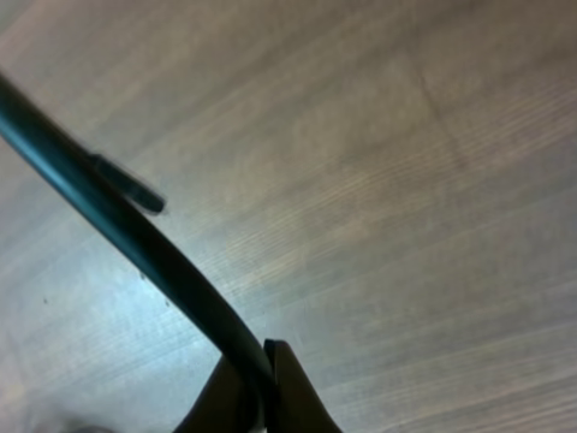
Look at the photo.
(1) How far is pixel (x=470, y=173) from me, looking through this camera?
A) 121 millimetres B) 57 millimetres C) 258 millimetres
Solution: C)
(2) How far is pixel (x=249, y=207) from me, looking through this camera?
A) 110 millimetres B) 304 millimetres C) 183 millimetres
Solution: B)
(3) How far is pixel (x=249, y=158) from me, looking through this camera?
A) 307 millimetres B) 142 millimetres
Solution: A)
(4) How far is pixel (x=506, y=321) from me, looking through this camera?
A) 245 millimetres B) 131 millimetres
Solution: A)
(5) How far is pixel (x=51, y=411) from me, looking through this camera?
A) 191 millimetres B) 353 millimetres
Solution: B)
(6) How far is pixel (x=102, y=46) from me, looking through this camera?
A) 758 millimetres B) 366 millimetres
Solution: B)
